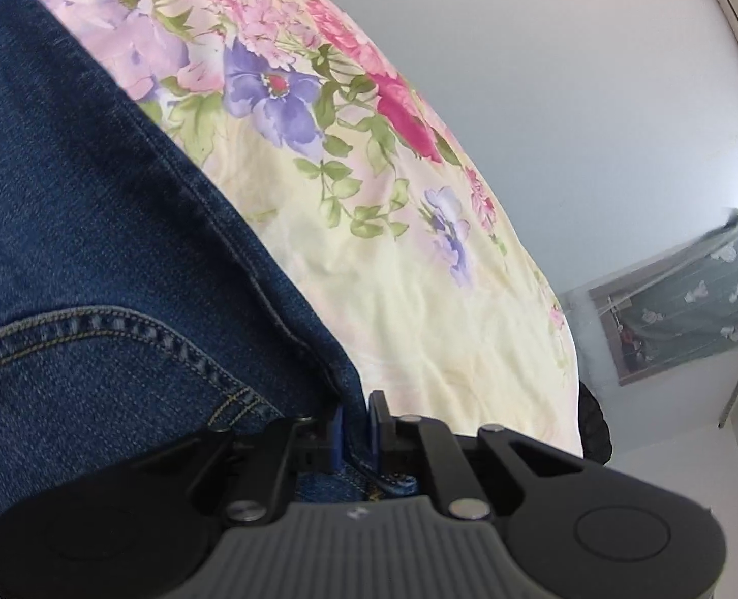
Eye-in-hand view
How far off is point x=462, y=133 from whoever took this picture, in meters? Approximately 1.445m.
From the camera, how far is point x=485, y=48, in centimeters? It's roughly 120.3cm from the lens.
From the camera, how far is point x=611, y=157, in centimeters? It's roughly 130.3cm from the lens.
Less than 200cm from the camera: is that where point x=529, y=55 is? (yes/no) Yes
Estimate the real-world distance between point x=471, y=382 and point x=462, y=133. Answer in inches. Approximately 55.8in.
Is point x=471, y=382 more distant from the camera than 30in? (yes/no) No
